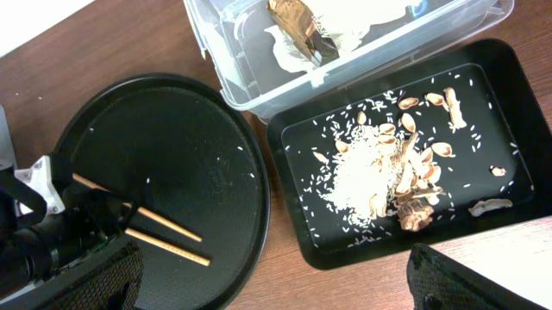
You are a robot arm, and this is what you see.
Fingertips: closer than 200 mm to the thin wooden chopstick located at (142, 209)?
no
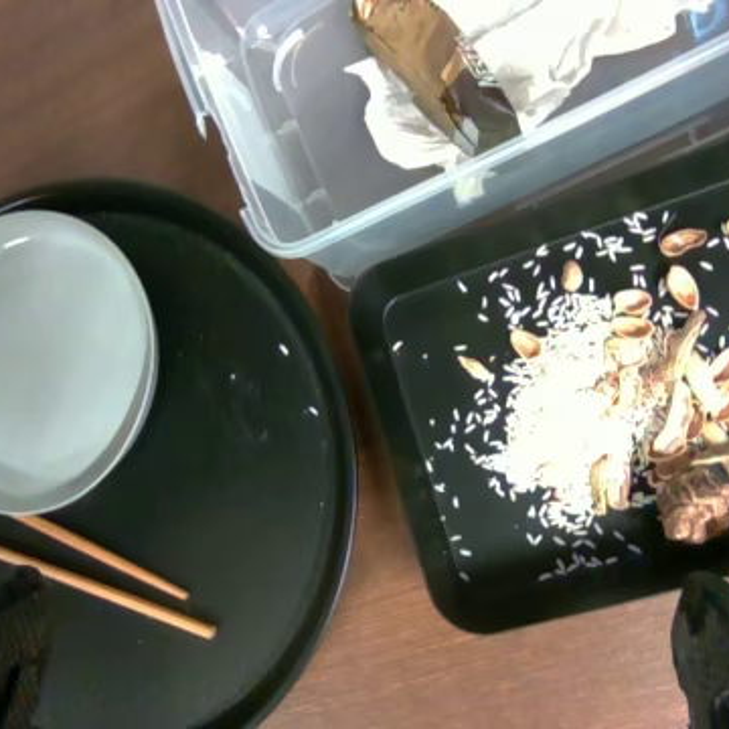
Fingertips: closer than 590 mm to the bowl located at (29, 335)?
yes
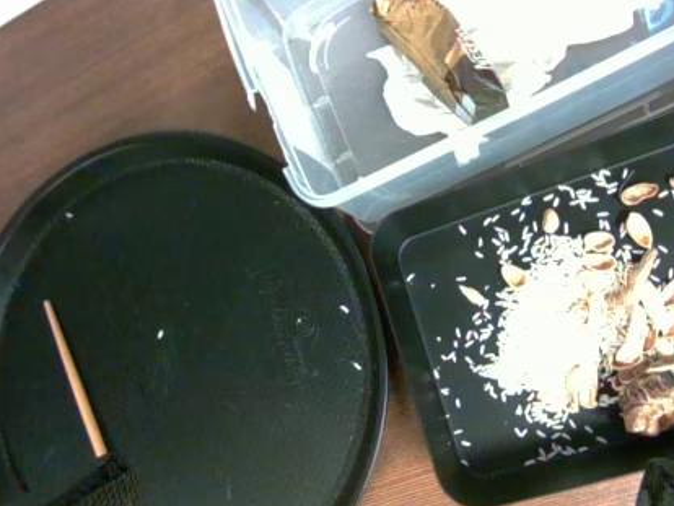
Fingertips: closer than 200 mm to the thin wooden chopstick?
no
